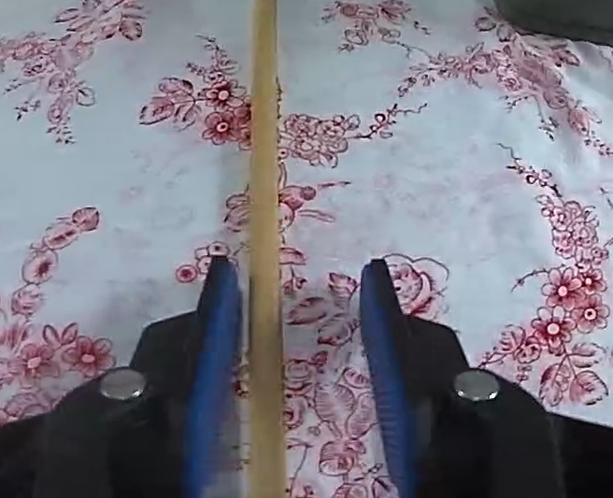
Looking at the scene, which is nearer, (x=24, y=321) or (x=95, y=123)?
(x=24, y=321)

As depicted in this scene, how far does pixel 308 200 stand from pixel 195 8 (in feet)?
0.28

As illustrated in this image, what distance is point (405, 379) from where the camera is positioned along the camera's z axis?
0.279ft

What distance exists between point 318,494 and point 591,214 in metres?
0.10

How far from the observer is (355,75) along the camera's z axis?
16.7cm

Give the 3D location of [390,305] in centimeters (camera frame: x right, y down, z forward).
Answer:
(1.5, 1.0, 10.4)

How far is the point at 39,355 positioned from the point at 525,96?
156mm

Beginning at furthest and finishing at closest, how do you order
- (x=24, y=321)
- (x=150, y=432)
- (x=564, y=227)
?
1. (x=564, y=227)
2. (x=24, y=321)
3. (x=150, y=432)

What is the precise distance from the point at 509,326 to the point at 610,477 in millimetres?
63

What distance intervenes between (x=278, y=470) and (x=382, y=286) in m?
0.04

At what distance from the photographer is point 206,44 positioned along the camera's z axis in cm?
17.0

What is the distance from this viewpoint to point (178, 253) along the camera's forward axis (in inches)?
5.35

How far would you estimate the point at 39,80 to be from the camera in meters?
0.16

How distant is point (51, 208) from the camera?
139 mm

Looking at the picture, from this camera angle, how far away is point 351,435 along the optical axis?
0.386 ft

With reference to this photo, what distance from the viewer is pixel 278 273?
135 millimetres

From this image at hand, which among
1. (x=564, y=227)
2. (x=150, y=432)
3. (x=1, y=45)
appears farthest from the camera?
(x=1, y=45)

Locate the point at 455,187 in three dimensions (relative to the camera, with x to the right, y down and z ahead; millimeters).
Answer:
(40, -16, 149)

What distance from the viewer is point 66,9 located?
177 millimetres

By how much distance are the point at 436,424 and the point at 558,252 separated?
3.20 inches

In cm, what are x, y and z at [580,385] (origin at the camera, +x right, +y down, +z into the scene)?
(6.4, 3.5, 12.4)

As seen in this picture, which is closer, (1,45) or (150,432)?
(150,432)
